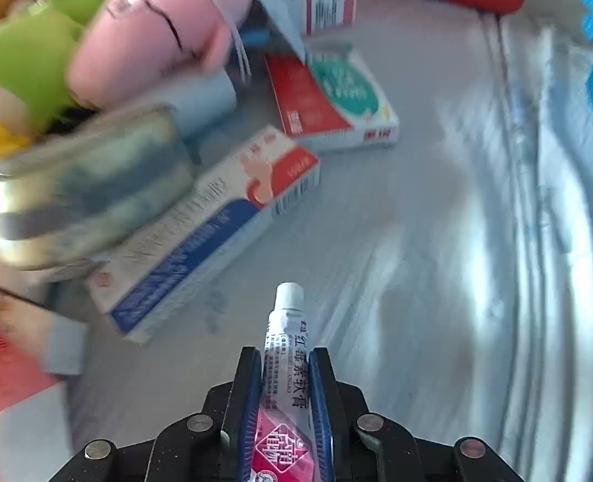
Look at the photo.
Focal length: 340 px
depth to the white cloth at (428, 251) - 17.0 cm
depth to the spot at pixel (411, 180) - 19.1 cm
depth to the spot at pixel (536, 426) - 12.2 cm
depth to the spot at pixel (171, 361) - 15.0 cm
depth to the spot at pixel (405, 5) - 30.3 cm
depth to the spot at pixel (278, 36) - 20.8 cm
